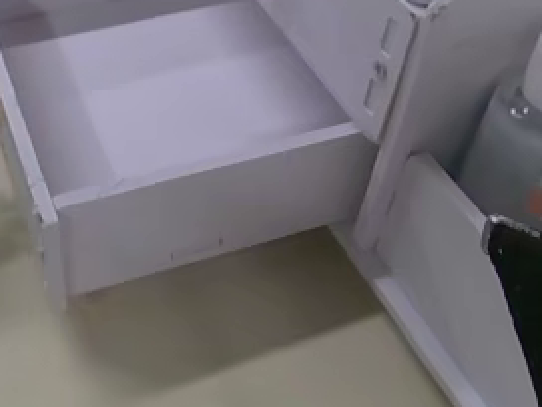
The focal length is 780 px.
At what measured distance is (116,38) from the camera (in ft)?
1.107

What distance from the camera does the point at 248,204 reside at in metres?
0.257

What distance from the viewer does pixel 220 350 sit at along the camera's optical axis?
27.4cm

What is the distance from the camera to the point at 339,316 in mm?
288

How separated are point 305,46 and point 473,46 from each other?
0.218 feet

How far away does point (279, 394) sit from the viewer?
26.7cm

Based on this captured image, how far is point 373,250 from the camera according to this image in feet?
0.955

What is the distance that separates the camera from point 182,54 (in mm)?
335

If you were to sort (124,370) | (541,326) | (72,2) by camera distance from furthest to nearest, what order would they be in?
(72,2) → (124,370) → (541,326)

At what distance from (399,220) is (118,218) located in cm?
9.5

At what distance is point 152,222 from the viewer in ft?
0.794

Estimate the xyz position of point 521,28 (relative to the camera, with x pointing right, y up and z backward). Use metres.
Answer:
(0.069, 0.049, -0.229)

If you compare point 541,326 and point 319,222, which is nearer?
point 541,326

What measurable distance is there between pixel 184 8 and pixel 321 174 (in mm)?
131

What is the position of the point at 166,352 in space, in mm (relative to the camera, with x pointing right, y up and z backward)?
(-37, -51, -270)

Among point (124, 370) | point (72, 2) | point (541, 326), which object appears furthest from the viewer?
point (72, 2)

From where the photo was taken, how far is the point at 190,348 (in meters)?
0.272

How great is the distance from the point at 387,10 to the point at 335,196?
7.4 cm

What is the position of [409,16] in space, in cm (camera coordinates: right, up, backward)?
(3.7, 5.0, -21.7)

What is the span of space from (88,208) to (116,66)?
0.390 ft

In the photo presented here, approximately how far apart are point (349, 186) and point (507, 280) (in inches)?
6.68

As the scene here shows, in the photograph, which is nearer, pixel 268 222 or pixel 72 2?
pixel 268 222
